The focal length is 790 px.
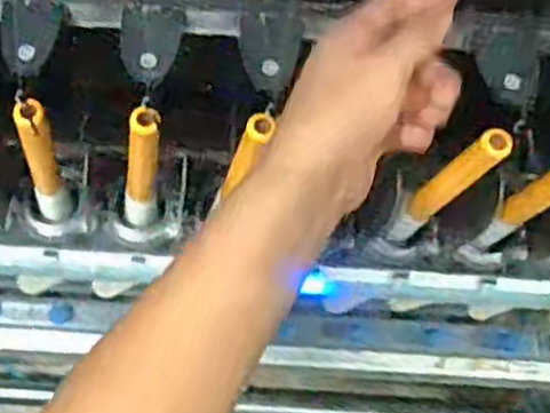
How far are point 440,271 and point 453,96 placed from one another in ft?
0.933

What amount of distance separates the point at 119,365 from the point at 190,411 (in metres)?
0.041

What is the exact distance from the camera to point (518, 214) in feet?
2.033

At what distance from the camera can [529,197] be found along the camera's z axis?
60.5cm

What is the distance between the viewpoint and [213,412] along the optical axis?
387mm

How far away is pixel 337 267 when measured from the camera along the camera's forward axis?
0.644m

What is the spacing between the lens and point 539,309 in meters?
0.771

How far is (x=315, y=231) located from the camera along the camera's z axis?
0.385 meters

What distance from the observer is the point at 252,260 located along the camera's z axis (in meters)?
0.375

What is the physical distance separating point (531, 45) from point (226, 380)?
284 mm

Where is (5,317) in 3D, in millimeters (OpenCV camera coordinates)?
(-262, 108, 740)

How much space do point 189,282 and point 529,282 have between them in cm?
39.7

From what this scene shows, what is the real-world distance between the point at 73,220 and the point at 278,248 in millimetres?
287

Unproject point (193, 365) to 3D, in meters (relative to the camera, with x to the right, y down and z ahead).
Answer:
(-0.040, 0.075, 0.376)

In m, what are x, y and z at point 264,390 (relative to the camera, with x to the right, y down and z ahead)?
(-0.023, 0.295, 1.301)

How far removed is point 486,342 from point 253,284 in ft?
1.546

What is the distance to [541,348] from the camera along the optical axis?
800 mm

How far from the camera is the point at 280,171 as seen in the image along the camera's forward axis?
0.374 m
